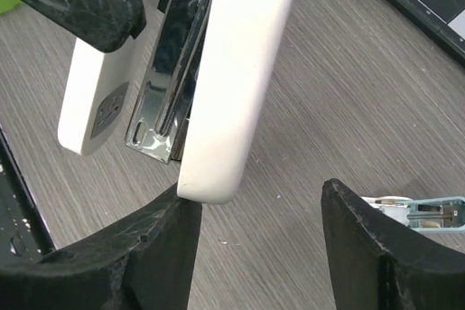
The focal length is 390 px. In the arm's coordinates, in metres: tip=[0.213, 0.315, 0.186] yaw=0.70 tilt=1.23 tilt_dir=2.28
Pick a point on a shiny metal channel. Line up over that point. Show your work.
Shiny metal channel: pixel (164, 90)
Going straight down, the gripper lands at: (260, 186)
Error right in the picture ≈ -0.023 m
Error up in the picture ≈ 0.012 m
Picture right, in the arm's axes = (cos(yaw), sin(yaw)) = (cos(0.70), sin(0.70)) = (0.765, 0.644)
Picture up, in the arm's axes = (-sin(yaw), cos(yaw)) = (-0.644, 0.765)
Move = error right · picture right + error up · picture up = -0.023 · (0.765, 0.644) + 0.012 · (-0.644, 0.765) = (-0.025, -0.006) m
Goal = tip + move = (0.213, 0.315) + (-0.025, -0.006) = (0.188, 0.309) m
Length of the move = √((-0.025)² + (-0.006)²) = 0.026 m
Lined up to begin with (within 0.02 m)? 0.026 ≥ 0.02, so no
